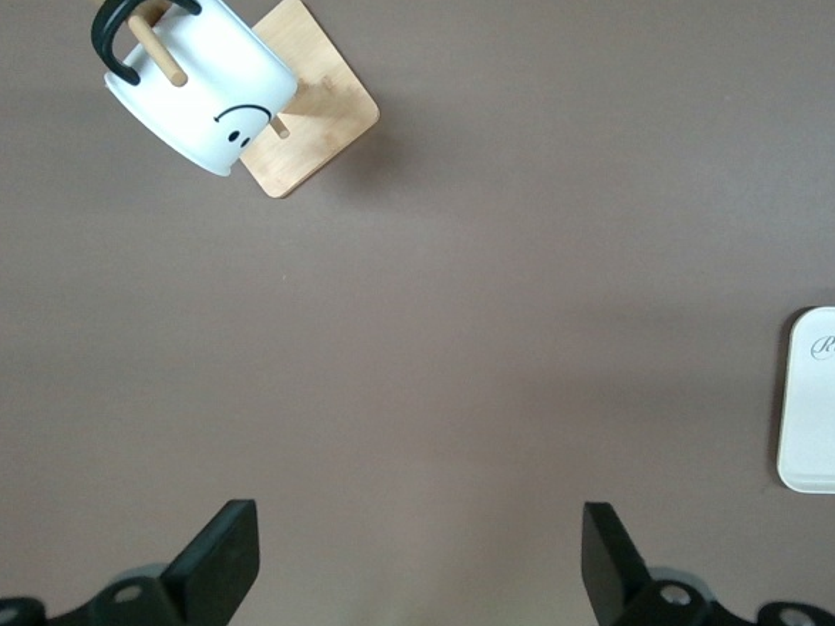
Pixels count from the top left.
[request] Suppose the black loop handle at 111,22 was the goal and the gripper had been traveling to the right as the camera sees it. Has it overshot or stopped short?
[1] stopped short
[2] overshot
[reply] 2
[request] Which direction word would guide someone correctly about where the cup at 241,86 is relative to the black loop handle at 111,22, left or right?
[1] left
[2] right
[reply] 2
